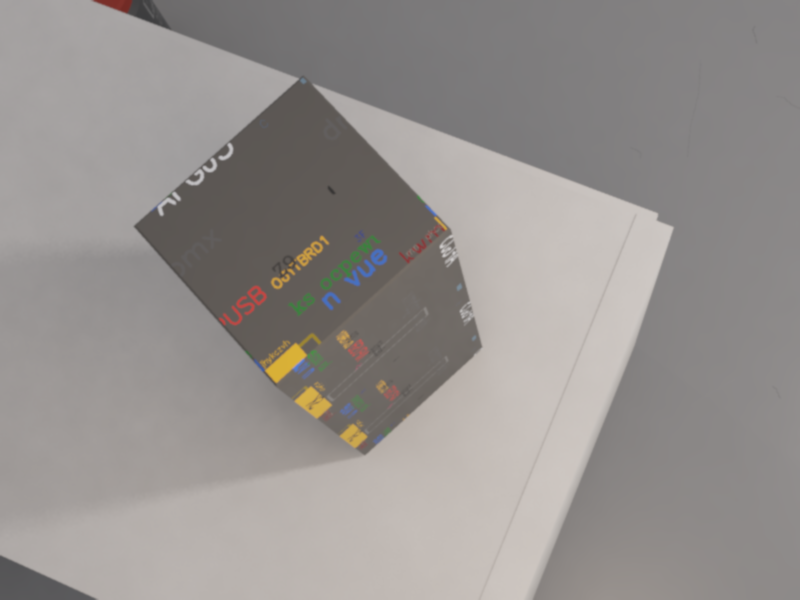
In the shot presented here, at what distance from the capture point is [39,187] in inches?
27.06

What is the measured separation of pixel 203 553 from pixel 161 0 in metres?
0.523

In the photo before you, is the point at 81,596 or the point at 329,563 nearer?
the point at 329,563

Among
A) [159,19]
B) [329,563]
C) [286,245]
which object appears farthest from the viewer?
[159,19]

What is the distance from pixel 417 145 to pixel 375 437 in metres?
0.139

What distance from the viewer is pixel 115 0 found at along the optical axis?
896 millimetres

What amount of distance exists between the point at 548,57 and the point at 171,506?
486 mm

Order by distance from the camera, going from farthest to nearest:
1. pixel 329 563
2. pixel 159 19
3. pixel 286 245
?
pixel 159 19, pixel 329 563, pixel 286 245

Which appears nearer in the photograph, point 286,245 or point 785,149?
point 286,245

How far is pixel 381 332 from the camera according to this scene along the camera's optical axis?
0.481 metres

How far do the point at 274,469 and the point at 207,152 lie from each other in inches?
6.00

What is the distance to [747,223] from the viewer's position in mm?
969

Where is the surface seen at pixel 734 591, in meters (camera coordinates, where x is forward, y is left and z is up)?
(0.923, -0.212, -0.185)

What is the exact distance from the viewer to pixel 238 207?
44.8 cm

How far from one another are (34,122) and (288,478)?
0.693ft

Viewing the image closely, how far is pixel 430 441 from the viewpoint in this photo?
2.114 feet

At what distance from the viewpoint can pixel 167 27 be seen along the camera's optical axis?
3.235 feet

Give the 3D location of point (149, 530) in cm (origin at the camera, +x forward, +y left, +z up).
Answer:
(64.9, 11.2, -10.3)

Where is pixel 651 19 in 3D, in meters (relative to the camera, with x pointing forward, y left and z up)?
(1.004, -0.174, 0.194)

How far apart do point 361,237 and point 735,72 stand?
614 millimetres

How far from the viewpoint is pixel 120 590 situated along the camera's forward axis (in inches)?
25.40

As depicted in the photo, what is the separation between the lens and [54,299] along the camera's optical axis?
0.675m

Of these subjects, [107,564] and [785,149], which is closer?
[107,564]
